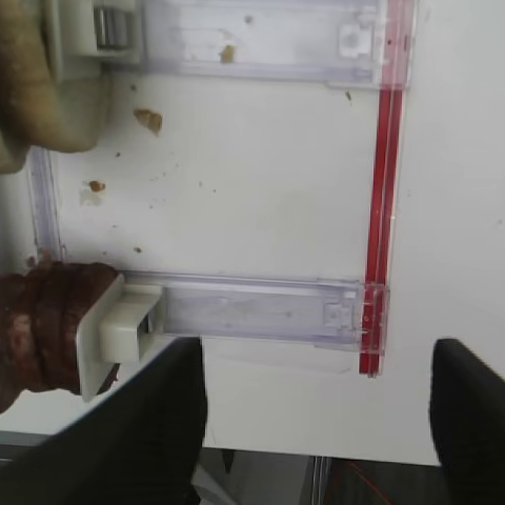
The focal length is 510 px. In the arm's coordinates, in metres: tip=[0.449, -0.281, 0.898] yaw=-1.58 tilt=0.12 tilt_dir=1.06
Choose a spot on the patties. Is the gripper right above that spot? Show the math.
Patties: at (33, 332)
Going straight down, the gripper lands at: (347, 218)
Error right in the picture ~ -0.125 m
Error up in the picture ~ -0.037 m
Picture right, in the arm's axes = (cos(yaw), sin(yaw)) = (cos(-1.58), sin(-1.58)) = (-0.009, -1.000)
Picture up, in the arm's axes = (-sin(yaw), cos(yaw)) = (1.000, -0.009)
Move = error right * picture right + error up * picture up = -0.125 * (-0.009, -1.000) + (-0.037) * (1.000, -0.009) = (-0.036, 0.125) m
Goal = tip + move = (0.449, -0.281) + (-0.036, 0.125) = (0.413, -0.156) m
Distance to move = sqrt((-0.036)**2 + 0.125**2) = 0.130 m
Lined up (within 0.02 m)? 0.130 >= 0.02, so no
